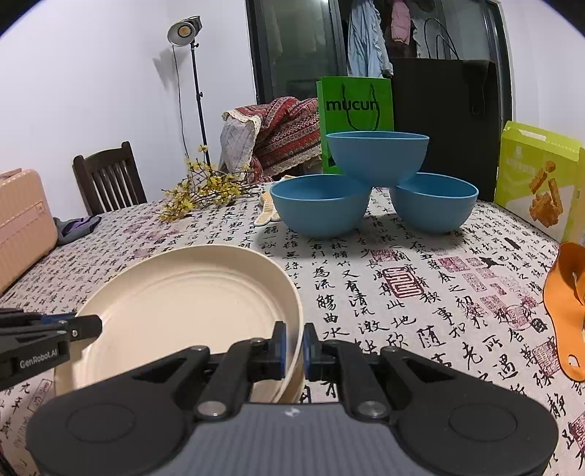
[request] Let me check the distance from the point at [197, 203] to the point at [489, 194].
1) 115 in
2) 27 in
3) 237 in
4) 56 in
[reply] 2)
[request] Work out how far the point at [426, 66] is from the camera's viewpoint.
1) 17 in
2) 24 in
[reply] 1)
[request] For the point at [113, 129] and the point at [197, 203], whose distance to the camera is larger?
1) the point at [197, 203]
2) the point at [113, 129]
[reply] 2)
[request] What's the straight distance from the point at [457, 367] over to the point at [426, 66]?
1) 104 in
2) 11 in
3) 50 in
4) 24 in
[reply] 4)
